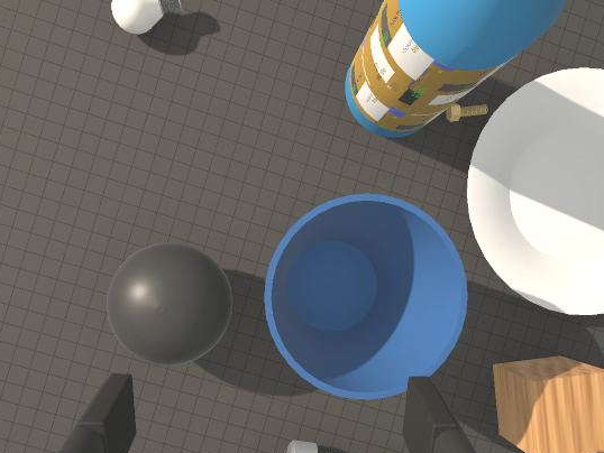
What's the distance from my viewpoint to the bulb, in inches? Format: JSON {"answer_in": 11.0}
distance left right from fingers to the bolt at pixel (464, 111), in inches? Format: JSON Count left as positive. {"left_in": -4.7}
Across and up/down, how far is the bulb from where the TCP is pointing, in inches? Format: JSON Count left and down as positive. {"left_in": 2.8, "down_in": -6.0}
